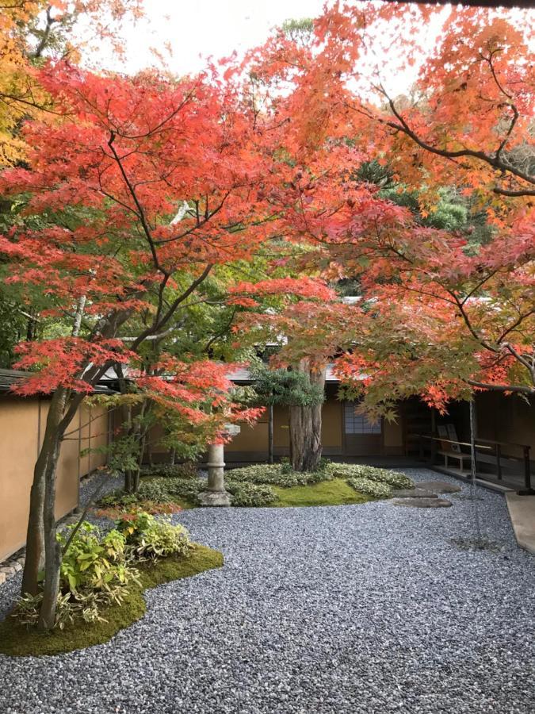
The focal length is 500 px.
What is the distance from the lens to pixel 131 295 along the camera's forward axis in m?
5.09

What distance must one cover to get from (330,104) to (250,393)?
752cm

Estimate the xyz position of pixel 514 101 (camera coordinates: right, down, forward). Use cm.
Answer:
(178, -184, 364)

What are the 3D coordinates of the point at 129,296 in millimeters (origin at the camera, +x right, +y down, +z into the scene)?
(-1414, -622, 5176)

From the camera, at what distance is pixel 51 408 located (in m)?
5.02

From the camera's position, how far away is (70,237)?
14.9 ft

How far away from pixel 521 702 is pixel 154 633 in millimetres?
2793

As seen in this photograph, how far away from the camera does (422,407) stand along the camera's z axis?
1598cm

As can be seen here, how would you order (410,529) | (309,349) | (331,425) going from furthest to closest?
(331,425)
(410,529)
(309,349)

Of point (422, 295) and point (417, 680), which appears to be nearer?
point (417, 680)

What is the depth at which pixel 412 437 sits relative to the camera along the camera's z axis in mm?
15953

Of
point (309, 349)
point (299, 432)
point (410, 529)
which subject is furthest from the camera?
point (299, 432)

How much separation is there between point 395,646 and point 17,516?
5035 millimetres

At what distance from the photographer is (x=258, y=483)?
37.4 ft

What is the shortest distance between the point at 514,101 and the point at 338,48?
1331 mm

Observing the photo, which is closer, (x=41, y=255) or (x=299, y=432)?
(x=41, y=255)

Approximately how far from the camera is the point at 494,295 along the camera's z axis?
14.4 feet

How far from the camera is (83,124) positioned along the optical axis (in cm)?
393

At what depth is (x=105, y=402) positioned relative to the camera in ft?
22.7

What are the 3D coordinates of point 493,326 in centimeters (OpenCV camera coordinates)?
(226, -31, 505)

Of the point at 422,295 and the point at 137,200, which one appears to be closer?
the point at 137,200

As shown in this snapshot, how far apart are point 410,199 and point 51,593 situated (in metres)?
12.1

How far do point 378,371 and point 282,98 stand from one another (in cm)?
291
